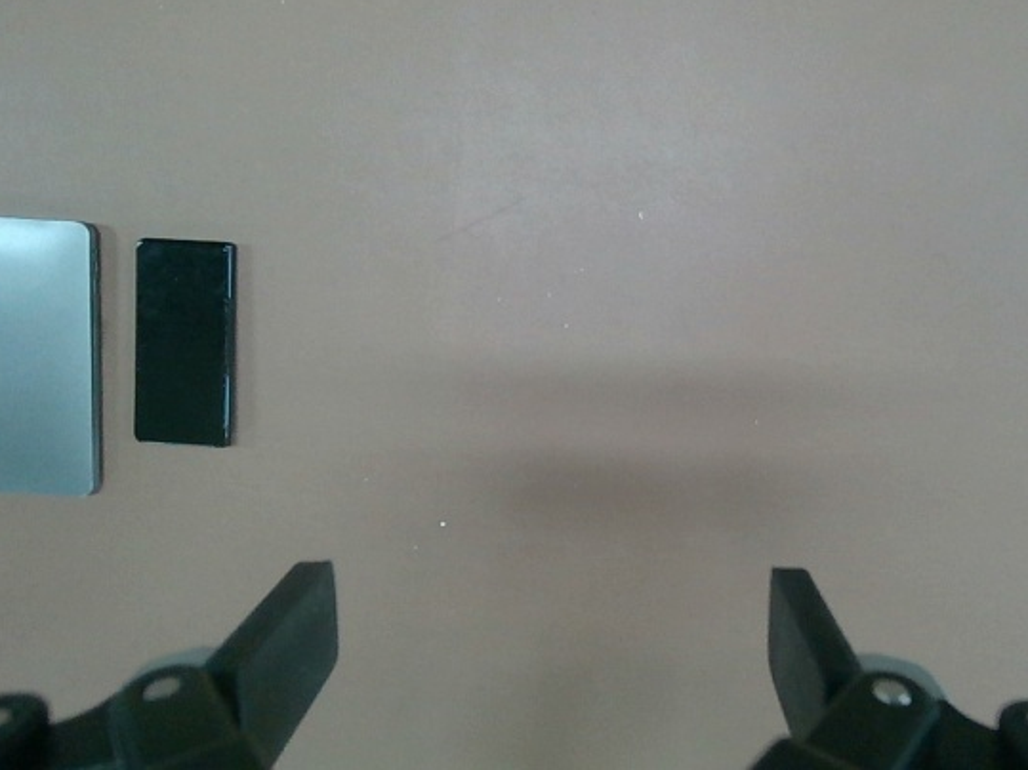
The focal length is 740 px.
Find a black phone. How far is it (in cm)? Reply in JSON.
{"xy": [187, 275], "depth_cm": 55.3}
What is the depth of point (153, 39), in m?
0.542
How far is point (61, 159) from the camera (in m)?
0.550
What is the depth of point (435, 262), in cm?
55.8
